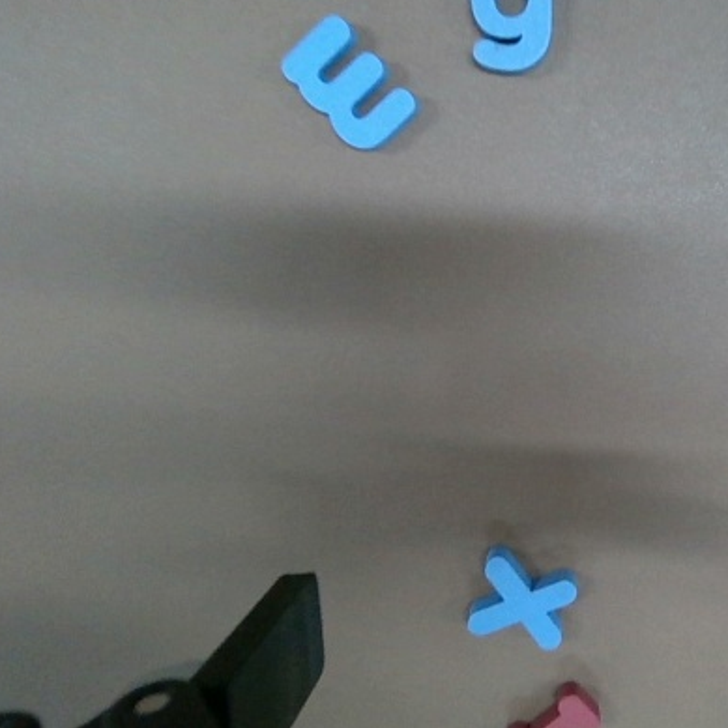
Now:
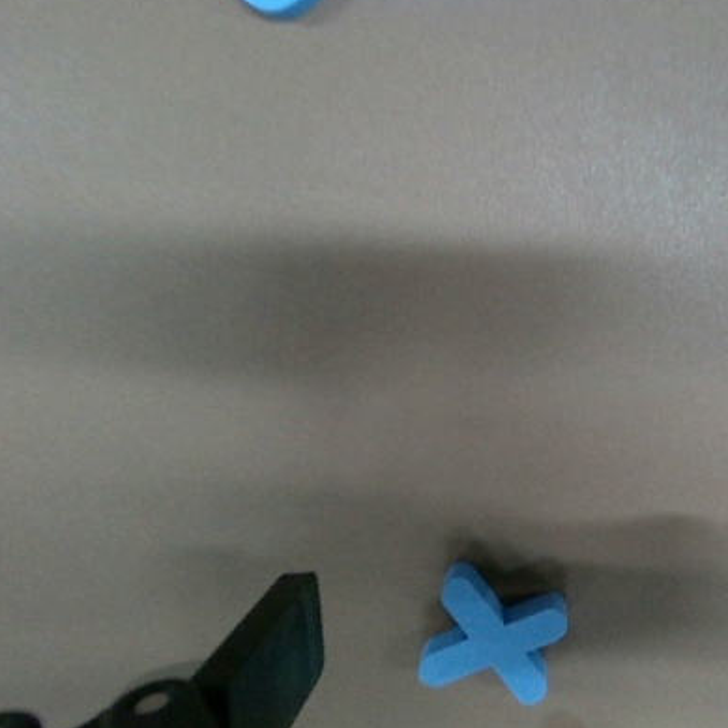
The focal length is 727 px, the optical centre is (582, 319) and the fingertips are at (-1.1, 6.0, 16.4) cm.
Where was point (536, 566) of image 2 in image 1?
[554, 548]
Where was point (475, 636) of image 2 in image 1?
[509, 599]
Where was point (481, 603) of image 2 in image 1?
[514, 575]
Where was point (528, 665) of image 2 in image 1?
[548, 621]
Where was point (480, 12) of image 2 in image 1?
[514, 142]
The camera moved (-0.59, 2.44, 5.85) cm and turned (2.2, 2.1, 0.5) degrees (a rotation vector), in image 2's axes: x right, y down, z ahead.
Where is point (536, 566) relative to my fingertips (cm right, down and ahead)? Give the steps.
In image 1: (554, 548)
Lens distortion: small
With the camera's turn undone = (554, 548) rotated by (-2.2, -2.1, -0.5) degrees = (529, 580)
Disparity in y = 580 − 566 = 14 px
Pixels from centre = 580 − 319 = 261 px
Depth = (focal length × move down − pixels from centre × move ahead) ÷ disparity = (727 × 2.44 − 261 × 5.85) ÷ 14 = (1773.88 − 1526.85) ÷ 14 = 247.03 ÷ 14 = 17.6 cm
Right of the camera = (x − centre x) × depth ÷ focal length = (536 − 582) × 17.6 ÷ 727 = -1.1 cm
Down from the camera = (y − centre y) × depth ÷ focal length = (566 − 319) × 17.6 ÷ 727 = 6.0 cm
From the fingertips = (right, down, depth) − fingertips = (-1.1, 6.0, 17.6) − (-1.1, 6.0, 16.4) = (0.0, 0.0, 1.2) cm
Between the fingers? maybe
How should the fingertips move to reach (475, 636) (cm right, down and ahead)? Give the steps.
In image 1: (509, 599)
Lens distortion: small
With the camera's turn undone = (509, 599) rotated by (-2.2, -2.1, -0.5) degrees = (483, 634)
Disparity in x = 483 − 475 = 8 px, too small to triangulate
Depth by eye ≈ 17.1 cm
Right of the camera = (x − centre x) × depth ÷ focal length = (475 − 582) × 17.1 ÷ 727 = -2.5 cm
Down from the camera = (y − centre y) × depth ÷ focal length = (636 − 319) × 17.1 ÷ 727 = 7.5 cm
From the fingertips = (right, down, depth) − fingertips = (-2.5, 7.5, 17.1) − (-1.1, 6.0, 16.4) = (-1.4, 1.5, 0.7) cm
Between the fingers? maybe
